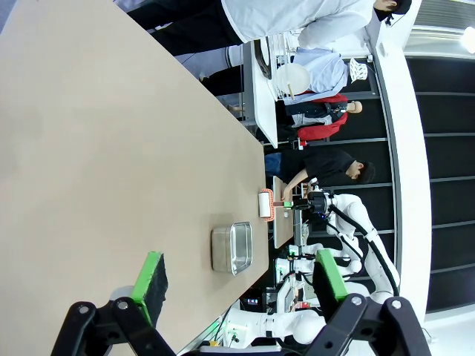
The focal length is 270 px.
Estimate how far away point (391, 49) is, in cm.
414.9
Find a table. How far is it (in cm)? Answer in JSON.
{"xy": [97, 148], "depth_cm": 31.8}
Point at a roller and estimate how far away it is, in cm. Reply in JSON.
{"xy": [265, 205], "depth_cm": 111.8}
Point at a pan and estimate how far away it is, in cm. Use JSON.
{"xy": [231, 248], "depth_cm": 60.4}
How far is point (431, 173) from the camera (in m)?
3.78
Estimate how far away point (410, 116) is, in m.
3.98
